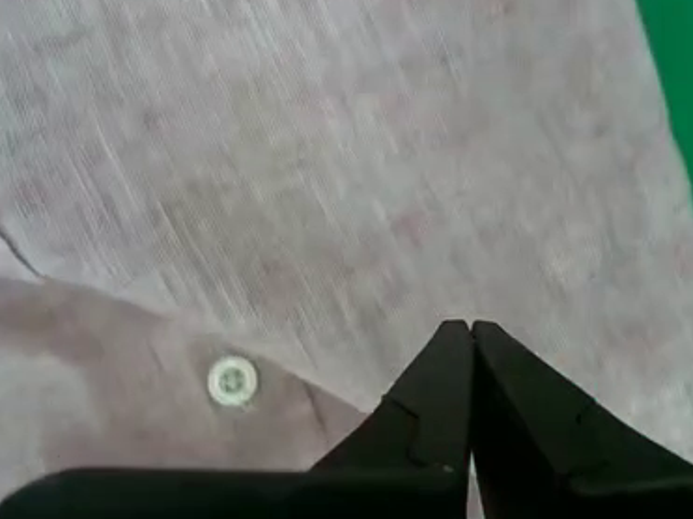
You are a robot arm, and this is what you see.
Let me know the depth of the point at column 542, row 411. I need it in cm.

Looks like 6.9 cm.

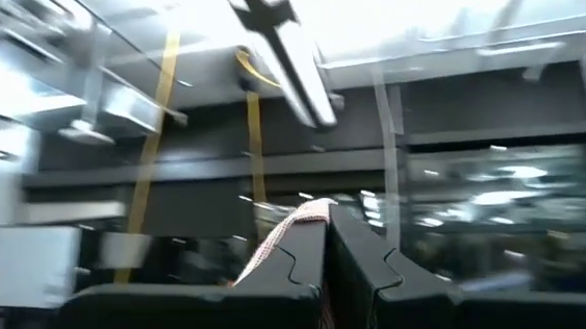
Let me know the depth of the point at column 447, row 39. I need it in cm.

Looks like 237.0 cm.

